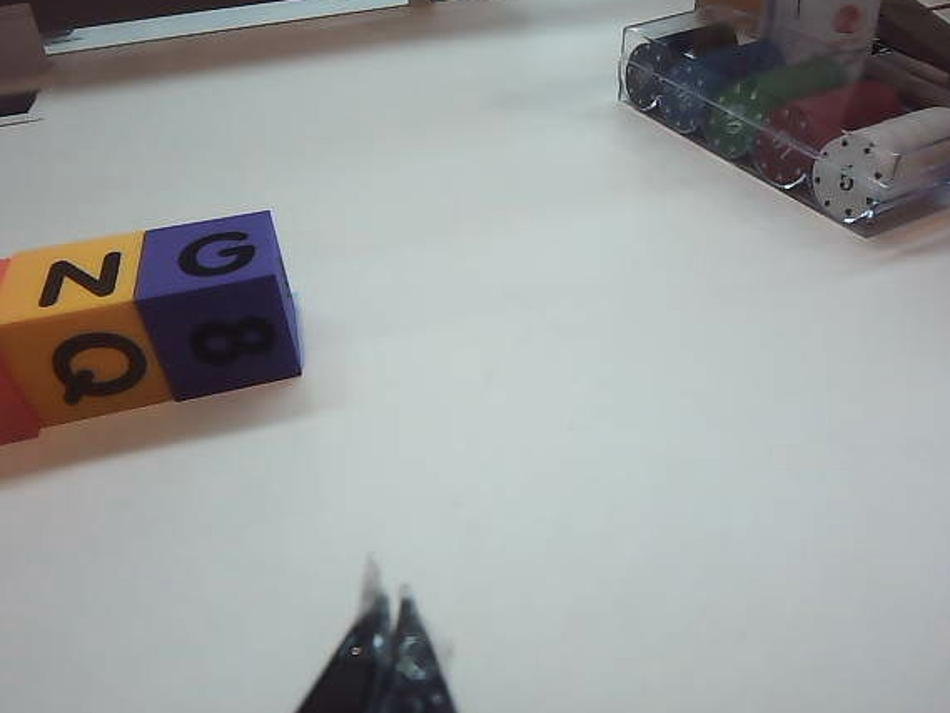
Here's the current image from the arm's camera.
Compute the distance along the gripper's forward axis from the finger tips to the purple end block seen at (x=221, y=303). 181 mm
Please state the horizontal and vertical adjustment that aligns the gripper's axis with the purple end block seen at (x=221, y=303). 85 mm left, 60 mm down
